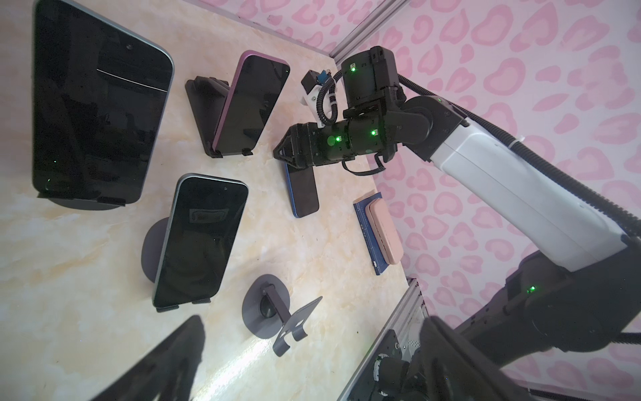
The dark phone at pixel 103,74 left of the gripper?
Yes.
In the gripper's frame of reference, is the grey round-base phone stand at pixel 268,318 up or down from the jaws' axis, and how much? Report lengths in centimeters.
22.0 down
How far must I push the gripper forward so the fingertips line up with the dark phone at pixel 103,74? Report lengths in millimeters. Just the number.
117
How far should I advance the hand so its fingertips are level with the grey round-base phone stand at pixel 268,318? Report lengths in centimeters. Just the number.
17.3
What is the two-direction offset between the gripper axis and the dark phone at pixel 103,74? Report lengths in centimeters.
14.3 to the left and 9.2 up
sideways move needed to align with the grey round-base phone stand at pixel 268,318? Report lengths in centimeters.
6.5 to the left
